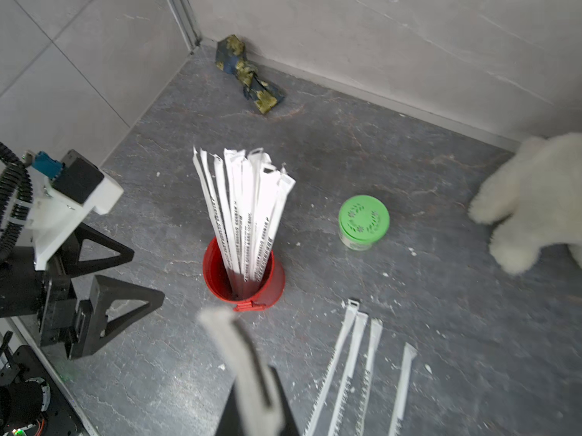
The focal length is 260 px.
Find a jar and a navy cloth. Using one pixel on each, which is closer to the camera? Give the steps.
Jar: pixel (364, 218), depth ≈ 36.8 cm
Navy cloth: pixel (248, 75), depth ≈ 52.2 cm
Compare the depths: 36.8 < 52.2
Closer to the camera: jar
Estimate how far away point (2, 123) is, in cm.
48.7
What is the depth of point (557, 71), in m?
0.322
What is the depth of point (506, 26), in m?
0.317
